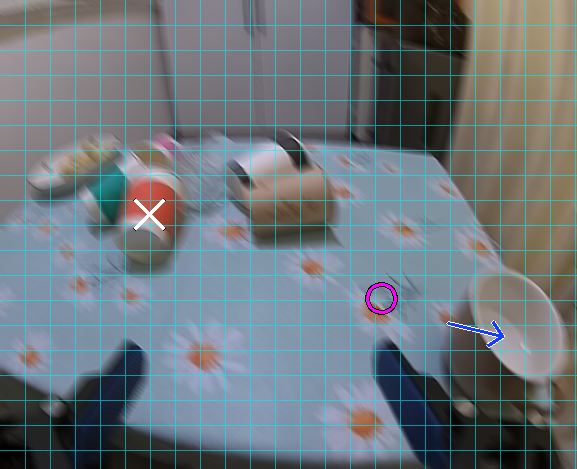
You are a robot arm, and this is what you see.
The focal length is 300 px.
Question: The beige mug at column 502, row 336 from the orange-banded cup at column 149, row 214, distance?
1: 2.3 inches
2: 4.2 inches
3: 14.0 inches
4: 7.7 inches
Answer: 3

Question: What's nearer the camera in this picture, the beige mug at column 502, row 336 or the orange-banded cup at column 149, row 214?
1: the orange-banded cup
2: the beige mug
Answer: 2

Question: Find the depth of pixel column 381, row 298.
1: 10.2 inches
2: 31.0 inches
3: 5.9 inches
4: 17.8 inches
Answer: 1

